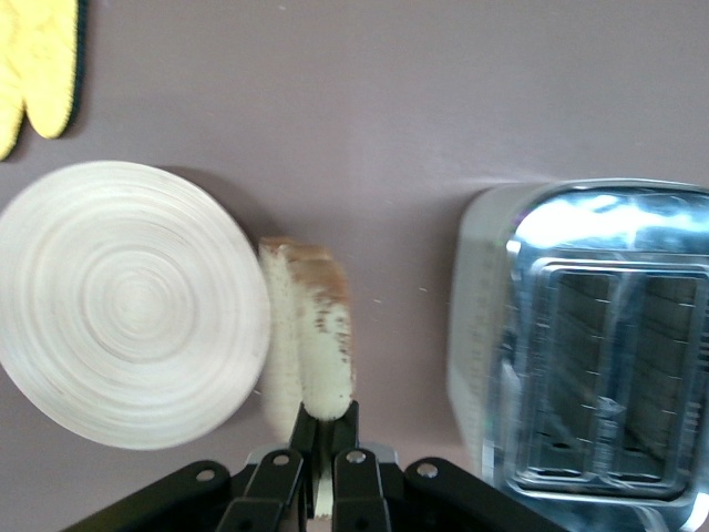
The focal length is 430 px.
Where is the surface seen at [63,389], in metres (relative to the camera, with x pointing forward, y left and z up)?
(0.465, 0.321, -0.133)

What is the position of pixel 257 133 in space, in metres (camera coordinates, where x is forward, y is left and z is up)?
(0.436, 0.101, 0.137)

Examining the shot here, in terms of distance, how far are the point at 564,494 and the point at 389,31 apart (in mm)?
416

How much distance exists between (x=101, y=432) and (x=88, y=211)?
0.24 meters

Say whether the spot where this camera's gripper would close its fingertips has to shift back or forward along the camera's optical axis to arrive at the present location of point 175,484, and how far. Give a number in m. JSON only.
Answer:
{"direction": "back", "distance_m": 0.058}

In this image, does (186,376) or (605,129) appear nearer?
(605,129)

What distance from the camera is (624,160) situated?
0.42 metres

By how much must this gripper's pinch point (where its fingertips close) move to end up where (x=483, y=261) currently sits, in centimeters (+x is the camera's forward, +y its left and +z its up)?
(14.5, -10.2, 6.5)

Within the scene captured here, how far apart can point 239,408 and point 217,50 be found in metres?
0.38

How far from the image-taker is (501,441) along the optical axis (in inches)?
11.18

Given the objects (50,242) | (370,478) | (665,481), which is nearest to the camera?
(370,478)

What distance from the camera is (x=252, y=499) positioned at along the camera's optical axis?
95 mm

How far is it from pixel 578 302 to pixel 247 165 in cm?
33.1

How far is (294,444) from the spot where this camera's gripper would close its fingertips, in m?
0.04

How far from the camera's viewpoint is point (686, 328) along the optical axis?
27.3cm

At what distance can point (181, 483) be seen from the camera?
0.347 feet

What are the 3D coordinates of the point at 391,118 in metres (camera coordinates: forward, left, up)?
(0.425, -0.034, 0.149)

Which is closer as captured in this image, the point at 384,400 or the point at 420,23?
the point at 420,23

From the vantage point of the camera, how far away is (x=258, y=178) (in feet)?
1.46

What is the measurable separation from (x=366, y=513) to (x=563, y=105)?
43.4 centimetres

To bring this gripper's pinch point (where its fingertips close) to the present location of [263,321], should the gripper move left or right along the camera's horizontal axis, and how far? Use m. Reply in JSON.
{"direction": "left", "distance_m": 0.083}

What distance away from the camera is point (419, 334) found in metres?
0.46

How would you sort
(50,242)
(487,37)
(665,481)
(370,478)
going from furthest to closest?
(50,242) > (487,37) > (665,481) > (370,478)

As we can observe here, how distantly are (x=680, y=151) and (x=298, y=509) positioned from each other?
480mm

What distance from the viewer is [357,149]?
43.2 centimetres

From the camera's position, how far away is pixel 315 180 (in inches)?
17.31
